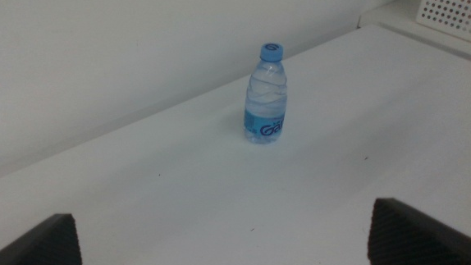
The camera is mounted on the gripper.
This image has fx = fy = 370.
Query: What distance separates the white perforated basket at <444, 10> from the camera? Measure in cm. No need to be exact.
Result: I'd estimate 91cm.
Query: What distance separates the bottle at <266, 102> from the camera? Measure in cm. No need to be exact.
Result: I'd estimate 56cm.
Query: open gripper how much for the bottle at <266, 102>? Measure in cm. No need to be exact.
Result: Looks like 6cm.
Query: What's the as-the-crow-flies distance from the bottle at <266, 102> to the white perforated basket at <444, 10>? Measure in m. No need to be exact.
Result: 0.65m
